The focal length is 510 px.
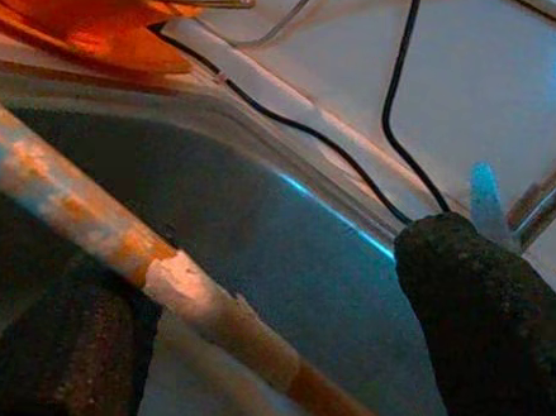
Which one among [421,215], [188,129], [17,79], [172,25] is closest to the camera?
[17,79]

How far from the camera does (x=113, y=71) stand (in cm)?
35.7

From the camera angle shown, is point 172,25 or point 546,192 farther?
point 172,25

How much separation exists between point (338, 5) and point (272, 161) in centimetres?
17.7

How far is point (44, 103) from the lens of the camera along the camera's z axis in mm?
271

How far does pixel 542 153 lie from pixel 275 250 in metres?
0.23

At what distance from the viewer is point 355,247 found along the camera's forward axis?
14.95 inches

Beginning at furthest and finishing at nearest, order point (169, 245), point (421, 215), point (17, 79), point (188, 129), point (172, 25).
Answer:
point (172, 25)
point (421, 215)
point (188, 129)
point (17, 79)
point (169, 245)

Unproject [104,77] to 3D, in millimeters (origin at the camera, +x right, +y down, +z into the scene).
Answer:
(-119, -90, 338)

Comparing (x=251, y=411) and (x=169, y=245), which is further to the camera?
(x=251, y=411)

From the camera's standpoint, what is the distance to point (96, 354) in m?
0.06

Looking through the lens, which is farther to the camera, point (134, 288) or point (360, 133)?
point (360, 133)

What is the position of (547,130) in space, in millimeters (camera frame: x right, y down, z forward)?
(215, -62, 407)

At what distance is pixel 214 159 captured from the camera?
15.19 inches

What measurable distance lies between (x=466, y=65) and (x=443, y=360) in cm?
39.5

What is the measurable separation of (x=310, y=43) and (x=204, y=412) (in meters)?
0.34

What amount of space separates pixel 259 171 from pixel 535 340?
1.092 feet

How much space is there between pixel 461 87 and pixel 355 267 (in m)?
0.18

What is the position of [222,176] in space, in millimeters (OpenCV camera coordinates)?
(-44, -25, 390)

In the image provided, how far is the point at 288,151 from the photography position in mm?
426

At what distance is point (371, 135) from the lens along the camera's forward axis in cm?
47.1

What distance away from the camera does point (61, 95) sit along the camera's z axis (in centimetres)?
28.7

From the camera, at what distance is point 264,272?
407mm
